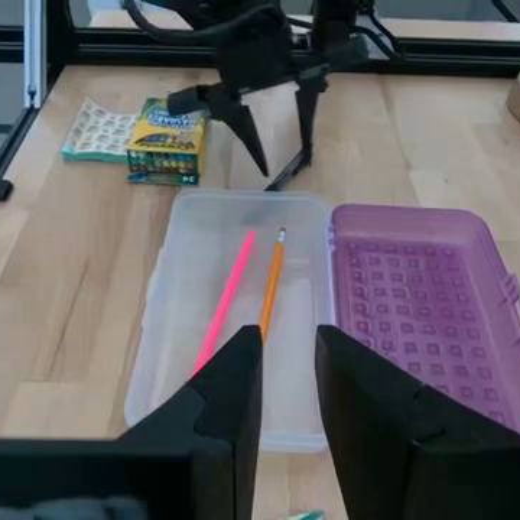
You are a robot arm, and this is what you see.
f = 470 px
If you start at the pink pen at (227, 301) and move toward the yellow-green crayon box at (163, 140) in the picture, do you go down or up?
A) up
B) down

A

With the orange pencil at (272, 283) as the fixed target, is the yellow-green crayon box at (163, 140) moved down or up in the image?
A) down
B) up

A

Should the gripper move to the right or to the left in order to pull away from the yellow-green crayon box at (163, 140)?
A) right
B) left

A

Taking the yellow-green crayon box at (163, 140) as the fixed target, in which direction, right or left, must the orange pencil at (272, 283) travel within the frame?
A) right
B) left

B

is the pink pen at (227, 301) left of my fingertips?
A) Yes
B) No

A

